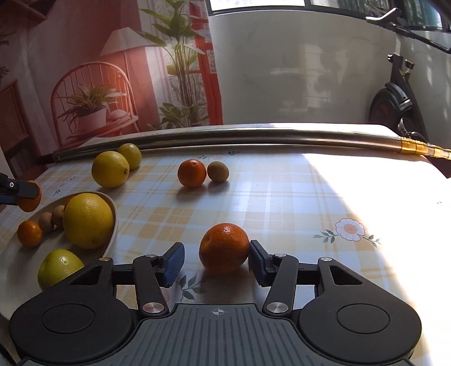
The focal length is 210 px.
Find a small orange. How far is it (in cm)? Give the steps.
Position in the image: (224, 245)
Opposite edges: (206, 269), (240, 228)
Size in the image = √((240 − 206)² + (269 − 228)²) = 53 px
Real size ≈ 3.5 cm
Distance from the camera = focal length × real size ÷ size in the image = 210 × 3.5 ÷ 53 = 13.9 cm
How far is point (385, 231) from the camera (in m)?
0.155
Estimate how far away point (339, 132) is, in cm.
29.4
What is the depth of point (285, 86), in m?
1.176
